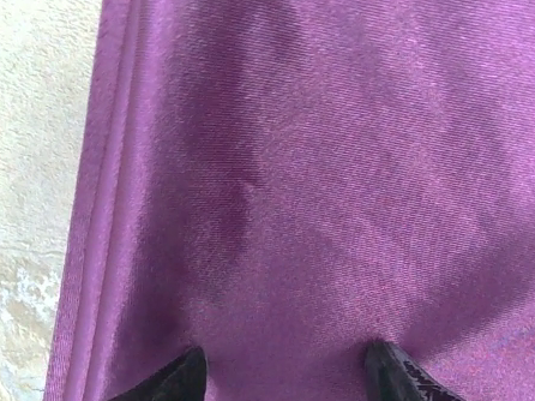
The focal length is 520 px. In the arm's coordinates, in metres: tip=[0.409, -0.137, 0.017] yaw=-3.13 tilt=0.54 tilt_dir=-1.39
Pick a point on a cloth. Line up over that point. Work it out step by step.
Cloth: at (480, 169)
Where the gripper would land: (294, 352)
Error right in the image ≈ 0.049 m
Error up in the image ≈ 0.053 m
Image right, in the arm's axes = (cos(yaw), sin(yaw)) = (cos(-3.13), sin(-3.13)) = (-1.000, -0.012)
Image up, in the arm's axes = (-sin(yaw), cos(yaw)) = (0.012, -1.000)
Move = error right × image right + error up × image up = 0.049 × (-1.000, -0.012) + 0.053 × (0.012, -1.000) = (-0.048, -0.054) m
Target = tip + move = (0.409, -0.137) + (-0.048, -0.054) = (0.361, -0.191) m
Distance to move = √((-0.048)² + (-0.054)²) = 0.072 m
Lined up to begin with (within 0.02 m)? 0.072 ≥ 0.02, so no
